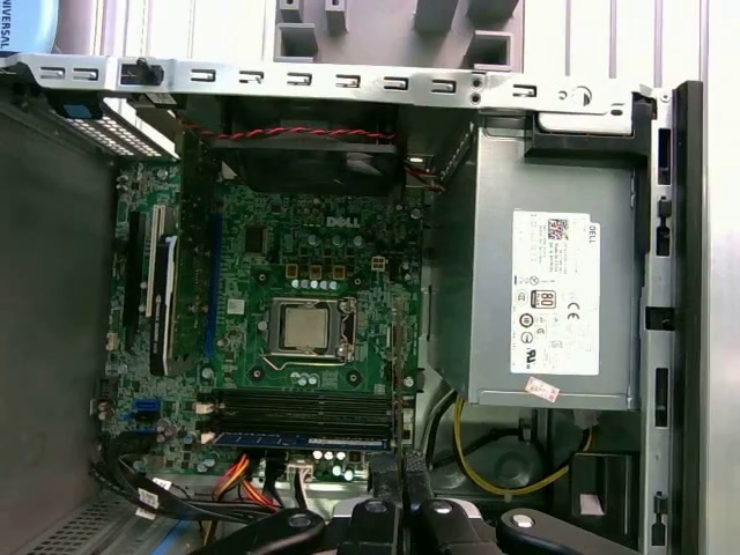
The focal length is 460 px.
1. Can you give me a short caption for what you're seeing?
A robot gripper reaches into an opened desktop computer, with its insides seen from above.
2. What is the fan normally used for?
Moving air to keep components cool
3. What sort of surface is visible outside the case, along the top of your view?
It is a pale, whitish surface with long straight grooves or lines running across it.
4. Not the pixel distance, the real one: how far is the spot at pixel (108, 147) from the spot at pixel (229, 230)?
Close to 10.4 centimeters.
